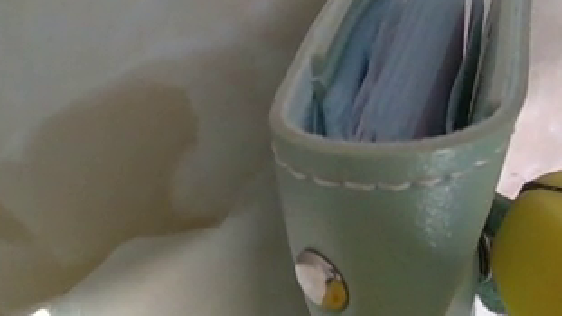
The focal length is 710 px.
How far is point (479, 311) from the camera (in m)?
0.19
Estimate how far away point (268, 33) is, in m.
0.11
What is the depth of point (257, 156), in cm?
11.8
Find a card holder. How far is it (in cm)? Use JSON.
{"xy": [382, 217], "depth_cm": 6.9}
